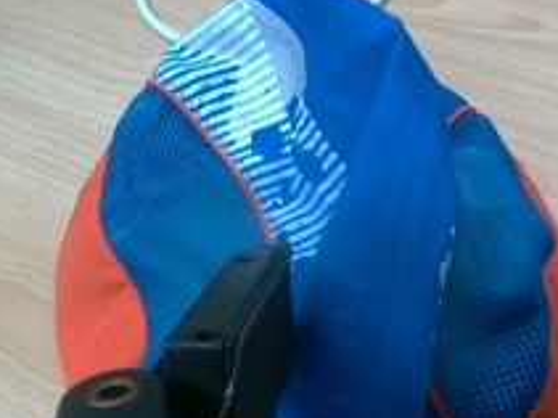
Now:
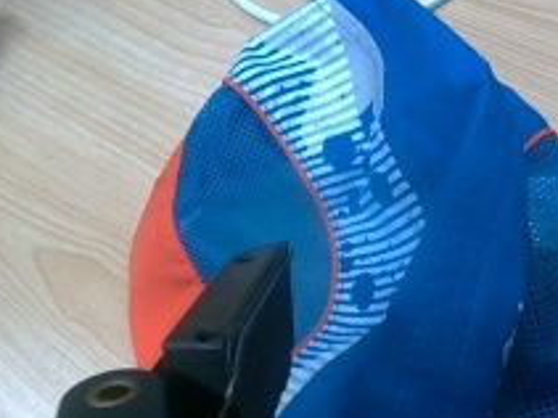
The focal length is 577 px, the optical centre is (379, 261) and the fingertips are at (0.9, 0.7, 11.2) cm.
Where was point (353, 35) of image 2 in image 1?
[272, 30]
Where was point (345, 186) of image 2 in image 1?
[276, 175]
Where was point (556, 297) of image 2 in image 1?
[491, 243]
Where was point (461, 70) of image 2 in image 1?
[381, 39]
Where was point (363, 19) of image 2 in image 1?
[281, 14]
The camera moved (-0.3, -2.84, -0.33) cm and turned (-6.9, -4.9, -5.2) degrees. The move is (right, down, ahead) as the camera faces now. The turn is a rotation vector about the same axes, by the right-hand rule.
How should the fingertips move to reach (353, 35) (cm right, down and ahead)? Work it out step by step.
In image 1: (272, 30)
Lens distortion: small
With the camera's turn undone = (272, 30) rotated by (6.9, 4.9, 5.2) degrees = (343, -59)
Shift in y = -59 - 35 = -94 px
Pixels from centre = -59 - 261 = -320 px
Depth = (focal length · move down - pixels from centre · move ahead) / shift = (577 · (-2.84) - (-320) · (-0.33)) / (-94) = (-1638.68 - 105.6) / (-94) = -1744.28 / (-94) = 18.6 cm
Right of the camera = (x - centre x) · depth / focal length = (353 - 379) · 18.6 / 577 = -0.8 cm
Down from the camera = (y - centre y) · depth / focal length = (35 - 261) · 18.6 / 577 = -7.3 cm
From the fingertips = (right, down, depth) - fingertips = (-0.8, -7.3, 18.6) - (0.9, 0.7, 11.2) = (-1.7, -8.0, 7.4) cm
If I closed now, would that point be between the fingertips? no
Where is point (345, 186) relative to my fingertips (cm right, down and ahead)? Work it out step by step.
In image 1: (276, 175)
Lens distortion: small
With the camera's turn undone = (276, 175) rotated by (6.9, 4.9, 5.2) degrees = (336, 97)
Shift in y = 97 - 186 = -89 px
Pixels from centre = 97 - 261 = -164 px
Depth = (focal length · move down - pixels from centre · move ahead) / shift = (577 · (-2.84) - (-164) · (-0.33)) / (-89) = (-1638.68 - 54.12) / (-89) = -1692.8 / (-89) = 19.0 cm
Right of the camera = (x - centre x) · depth / focal length = (345 - 379) · 19.0 / 577 = -1.1 cm
Down from the camera = (y - centre y) · depth / focal length = (186 - 261) · 19.0 / 577 = -2.5 cm
From the fingertips = (right, down, depth) - fingertips = (-1.1, -2.5, 19.0) - (0.9, 0.7, 11.2) = (-2.0, -3.2, 7.8) cm
If I closed now, would that point be between the fingertips? no
